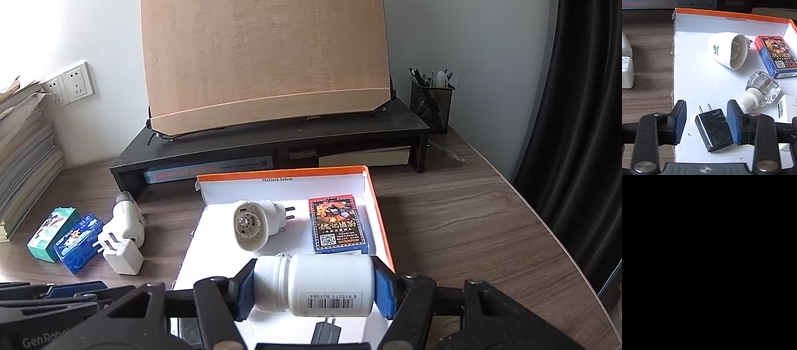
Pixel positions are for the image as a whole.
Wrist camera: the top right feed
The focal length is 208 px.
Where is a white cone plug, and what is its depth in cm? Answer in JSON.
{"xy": [728, 49], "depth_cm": 29.0}
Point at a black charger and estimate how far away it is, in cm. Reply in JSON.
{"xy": [714, 129], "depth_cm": 23.1}
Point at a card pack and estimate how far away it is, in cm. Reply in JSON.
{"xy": [779, 56], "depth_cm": 34.3}
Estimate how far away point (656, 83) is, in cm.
29.3
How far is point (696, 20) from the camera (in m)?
0.367
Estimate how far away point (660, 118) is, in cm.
10.6
